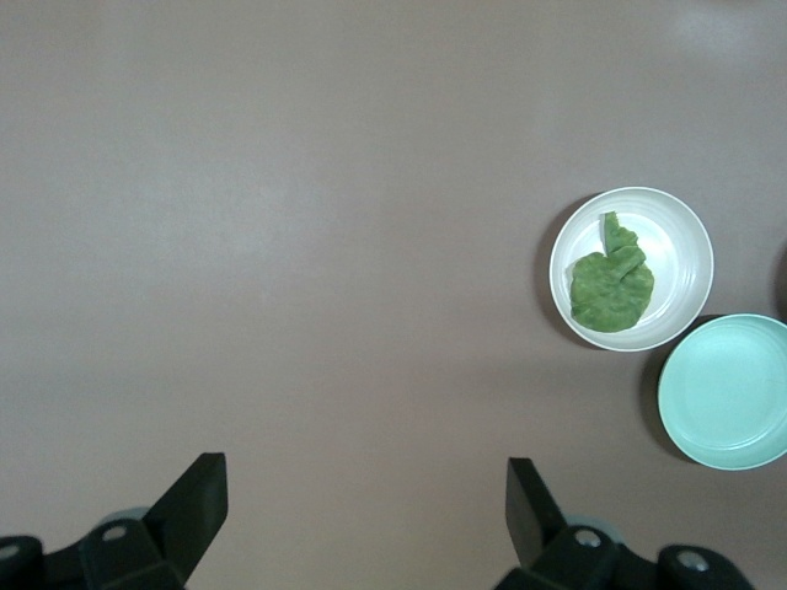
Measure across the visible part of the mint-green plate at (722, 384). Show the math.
True size: about 19.3 cm
Edges: (722, 317), (722, 468)
Size in pixels = 468 - 317 = 151 px
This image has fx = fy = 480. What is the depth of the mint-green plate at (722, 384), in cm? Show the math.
Depth = focal length * true size / size in pixels = 480 * 19.3 / 151 = 61.4 cm
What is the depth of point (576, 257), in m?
0.58
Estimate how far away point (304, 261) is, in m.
0.59
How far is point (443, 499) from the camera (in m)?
0.62
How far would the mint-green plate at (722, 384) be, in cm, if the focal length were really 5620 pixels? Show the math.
Depth = focal length * true size / size in pixels = 5620 * 19.3 / 151 = 718.3 cm
